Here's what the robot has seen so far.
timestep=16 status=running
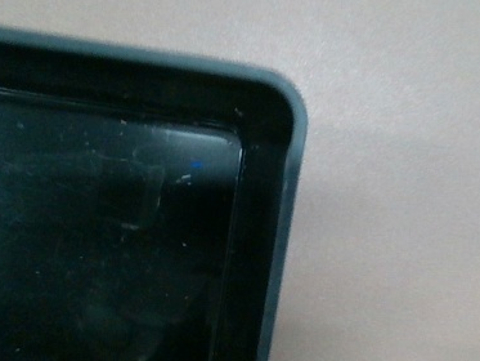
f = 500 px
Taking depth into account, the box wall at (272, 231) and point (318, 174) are 6.2 centimetres apart.
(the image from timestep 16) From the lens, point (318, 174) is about 23.4 centimetres away.
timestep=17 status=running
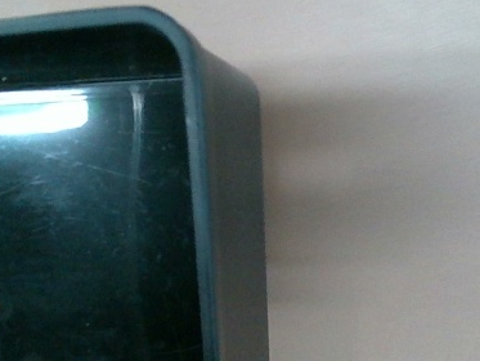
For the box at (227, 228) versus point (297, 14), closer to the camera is the box at (227, 228).
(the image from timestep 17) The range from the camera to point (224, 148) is 14.0 centimetres.
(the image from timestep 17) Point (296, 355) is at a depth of 30.1 centimetres.
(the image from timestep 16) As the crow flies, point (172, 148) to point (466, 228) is 14.7 centimetres.
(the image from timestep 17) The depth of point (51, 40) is 14.3 centimetres.
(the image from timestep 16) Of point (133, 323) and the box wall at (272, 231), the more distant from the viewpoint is point (133, 323).
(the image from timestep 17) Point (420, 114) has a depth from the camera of 25.4 centimetres.
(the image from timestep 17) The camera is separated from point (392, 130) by 25.9 centimetres.
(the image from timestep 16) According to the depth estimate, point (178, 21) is 22.7 centimetres from the camera.
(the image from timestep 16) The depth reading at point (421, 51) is 23.3 centimetres.
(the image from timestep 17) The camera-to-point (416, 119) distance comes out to 25.5 centimetres.
